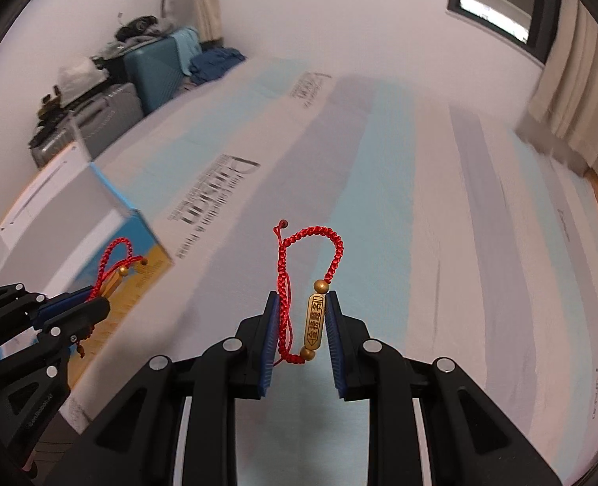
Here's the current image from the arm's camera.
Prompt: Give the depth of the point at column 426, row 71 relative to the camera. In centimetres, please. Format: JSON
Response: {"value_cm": 69.6}

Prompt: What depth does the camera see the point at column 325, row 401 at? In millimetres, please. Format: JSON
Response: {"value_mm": 238}

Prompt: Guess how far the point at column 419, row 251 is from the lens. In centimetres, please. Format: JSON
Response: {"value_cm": 37.3}

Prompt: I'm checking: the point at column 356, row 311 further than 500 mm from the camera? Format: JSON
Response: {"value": false}

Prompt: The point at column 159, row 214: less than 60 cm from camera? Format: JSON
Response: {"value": true}

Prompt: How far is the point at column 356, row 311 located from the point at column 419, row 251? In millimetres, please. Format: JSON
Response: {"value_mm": 160}

